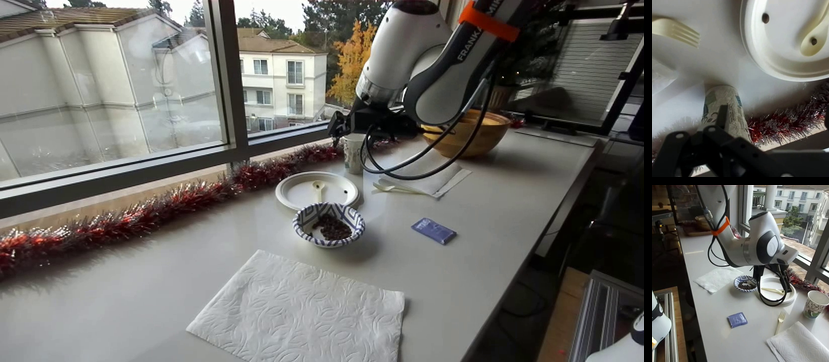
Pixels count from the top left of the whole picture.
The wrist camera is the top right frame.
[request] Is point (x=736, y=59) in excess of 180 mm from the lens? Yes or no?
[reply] yes
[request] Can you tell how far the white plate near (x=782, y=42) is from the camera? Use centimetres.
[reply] 25.1 cm
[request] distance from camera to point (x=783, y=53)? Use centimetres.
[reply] 26.5 cm
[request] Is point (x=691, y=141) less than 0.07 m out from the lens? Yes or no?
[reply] no
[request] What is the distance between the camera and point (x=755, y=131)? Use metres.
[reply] 0.394 m
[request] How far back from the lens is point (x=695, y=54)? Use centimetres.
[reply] 25.5 cm
